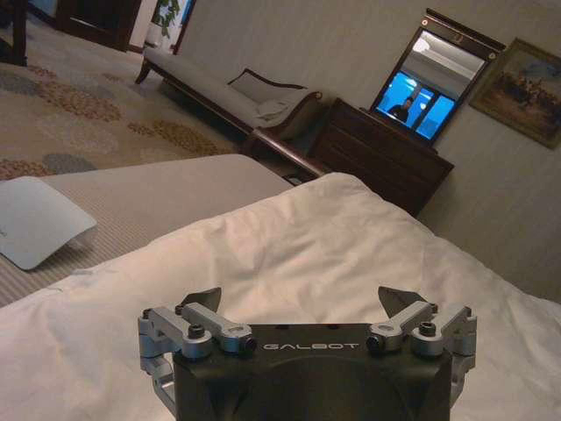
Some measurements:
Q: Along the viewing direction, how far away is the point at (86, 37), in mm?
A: 3749 mm.
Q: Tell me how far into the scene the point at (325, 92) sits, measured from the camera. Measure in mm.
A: 2880 mm.
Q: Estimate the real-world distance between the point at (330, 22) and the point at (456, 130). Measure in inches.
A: 61.5 in.
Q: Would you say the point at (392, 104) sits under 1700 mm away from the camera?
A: No.
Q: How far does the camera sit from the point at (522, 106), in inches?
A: 115.8 in.
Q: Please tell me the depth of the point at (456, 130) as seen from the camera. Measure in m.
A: 3.154 m.
